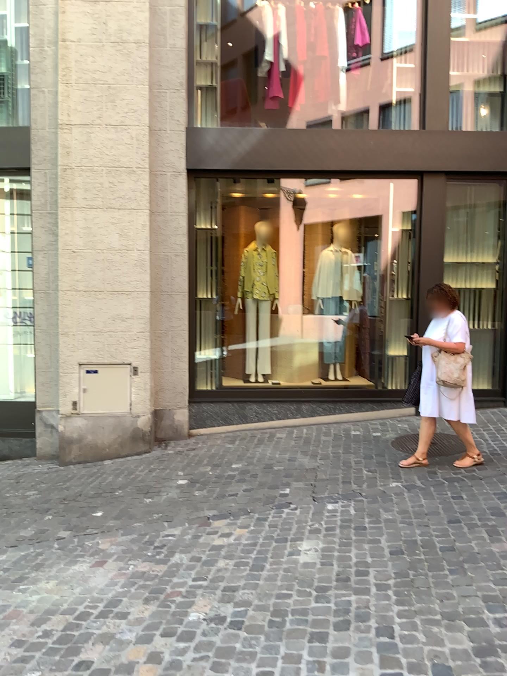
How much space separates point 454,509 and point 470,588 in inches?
44.5

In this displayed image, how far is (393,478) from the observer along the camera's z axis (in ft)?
15.5

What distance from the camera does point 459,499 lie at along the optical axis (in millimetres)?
4129

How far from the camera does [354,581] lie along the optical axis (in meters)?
3.00

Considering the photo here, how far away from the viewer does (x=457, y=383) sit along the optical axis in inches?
187

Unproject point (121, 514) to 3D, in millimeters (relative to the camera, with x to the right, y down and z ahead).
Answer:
(-1042, 1401, 4418)

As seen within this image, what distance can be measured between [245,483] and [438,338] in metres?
2.05

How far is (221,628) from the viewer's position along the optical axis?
8.73 feet

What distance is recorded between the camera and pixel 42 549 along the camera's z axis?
154 inches

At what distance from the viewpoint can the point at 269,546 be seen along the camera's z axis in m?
3.54

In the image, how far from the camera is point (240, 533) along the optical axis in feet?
12.5

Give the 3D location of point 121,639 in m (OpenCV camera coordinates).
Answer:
(-0.63, 1.43, 2.66)

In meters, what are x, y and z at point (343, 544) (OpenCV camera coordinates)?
(0.55, 1.28, 3.48)

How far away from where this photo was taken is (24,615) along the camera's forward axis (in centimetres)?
297
